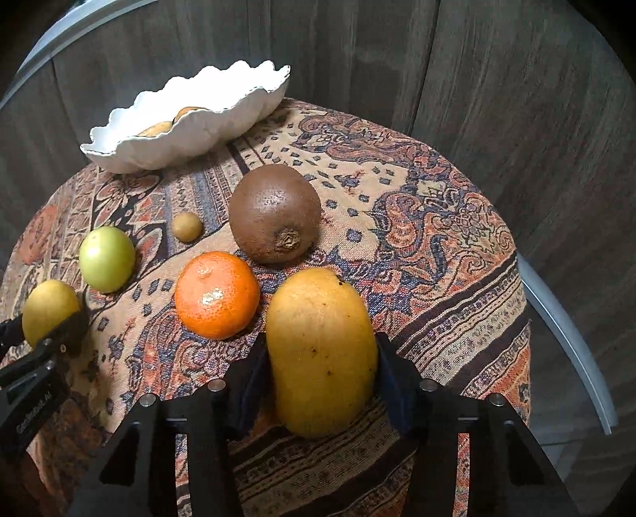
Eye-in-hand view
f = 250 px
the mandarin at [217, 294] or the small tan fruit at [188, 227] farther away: small tan fruit
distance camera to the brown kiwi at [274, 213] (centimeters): 12
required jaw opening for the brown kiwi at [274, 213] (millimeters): 53
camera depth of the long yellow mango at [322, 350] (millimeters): 91
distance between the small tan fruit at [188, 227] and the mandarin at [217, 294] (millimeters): 78
